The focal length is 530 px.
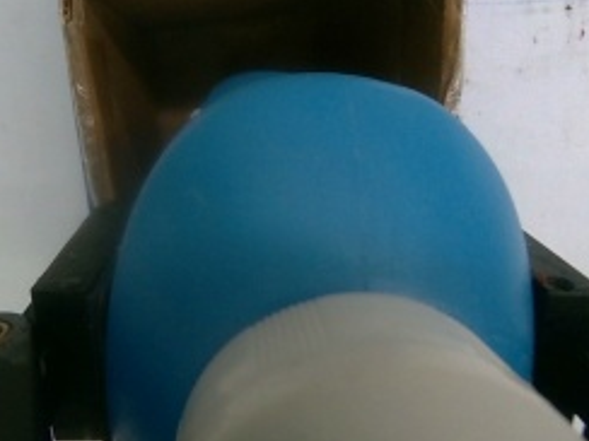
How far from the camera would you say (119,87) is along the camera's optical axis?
17.0 centimetres

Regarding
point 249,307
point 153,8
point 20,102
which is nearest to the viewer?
point 249,307

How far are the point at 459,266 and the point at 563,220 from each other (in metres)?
0.307

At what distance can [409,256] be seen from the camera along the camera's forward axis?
7.4 centimetres

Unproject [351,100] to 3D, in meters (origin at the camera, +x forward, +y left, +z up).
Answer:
(0.083, -0.009, 0.019)

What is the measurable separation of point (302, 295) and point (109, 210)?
0.055 meters

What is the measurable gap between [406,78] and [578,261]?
250 millimetres

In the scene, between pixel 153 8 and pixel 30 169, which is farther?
pixel 30 169

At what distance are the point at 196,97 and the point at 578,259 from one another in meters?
0.261

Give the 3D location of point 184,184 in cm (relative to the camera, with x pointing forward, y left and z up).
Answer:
(7.7, 1.6, 0.5)

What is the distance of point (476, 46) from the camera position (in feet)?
1.030

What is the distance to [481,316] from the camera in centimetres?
7.8

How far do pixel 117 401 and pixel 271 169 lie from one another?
0.134 ft

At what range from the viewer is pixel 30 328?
0.232ft

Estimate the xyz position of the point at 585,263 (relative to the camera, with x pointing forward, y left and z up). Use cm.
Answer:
(35.6, -18.5, -2.7)

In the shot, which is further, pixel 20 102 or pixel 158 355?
pixel 20 102

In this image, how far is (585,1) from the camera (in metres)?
0.317

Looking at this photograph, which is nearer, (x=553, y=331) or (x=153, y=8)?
(x=553, y=331)

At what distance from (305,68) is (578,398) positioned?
9.46 inches

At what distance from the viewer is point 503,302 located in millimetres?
81

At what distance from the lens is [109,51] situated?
15.9 cm

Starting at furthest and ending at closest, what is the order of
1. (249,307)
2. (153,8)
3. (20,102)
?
1. (20,102)
2. (153,8)
3. (249,307)

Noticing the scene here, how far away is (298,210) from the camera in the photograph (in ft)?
0.238
